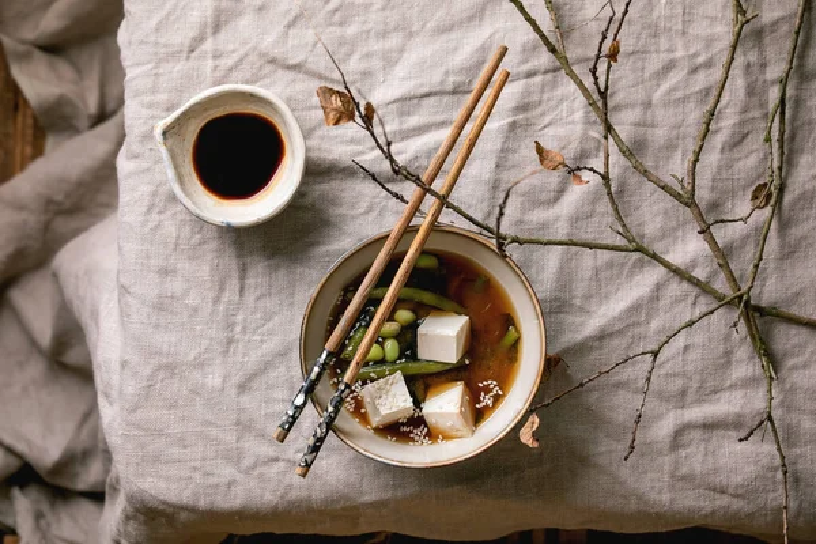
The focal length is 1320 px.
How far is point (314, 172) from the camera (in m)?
0.75
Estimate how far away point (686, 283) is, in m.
0.76
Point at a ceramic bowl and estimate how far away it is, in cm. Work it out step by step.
Location: (527, 350)
Endpoints: (301, 350), (543, 347)
Size in pixels = sqrt((543 - 301)^2 + (350 - 347)^2) = 242 px
Real size ≈ 13.2 cm
Depth = focal length * real size / size in pixels = 1320 * 13.2 / 242 = 72.0 cm
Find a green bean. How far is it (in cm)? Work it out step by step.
Location: (405, 369)
Endpoints: (358, 374), (464, 363)
Size in pixels = sqrt((464 - 358)^2 + (374 - 363)^2) = 107 px
Real size ≈ 5.9 cm
Depth = focal length * real size / size in pixels = 1320 * 5.9 / 107 = 72.8 cm
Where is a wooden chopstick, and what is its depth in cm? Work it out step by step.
Location: (399, 282)
Endpoints: (301, 473), (505, 70)
Size in pixels = sqrt((505 - 301)^2 + (473 - 70)^2) = 452 px
Real size ≈ 23.4 cm
Depth = focal length * real size / size in pixels = 1320 * 23.4 / 452 = 68.3 cm
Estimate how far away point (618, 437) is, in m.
0.76
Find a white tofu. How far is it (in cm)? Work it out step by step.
Location: (450, 410)
Endpoints: (435, 385), (464, 437)
Size in pixels = sqrt((464 - 435)^2 + (437 - 385)^2) = 60 px
Real size ≈ 3.2 cm
Depth = focal length * real size / size in pixels = 1320 * 3.2 / 60 = 70.4 cm
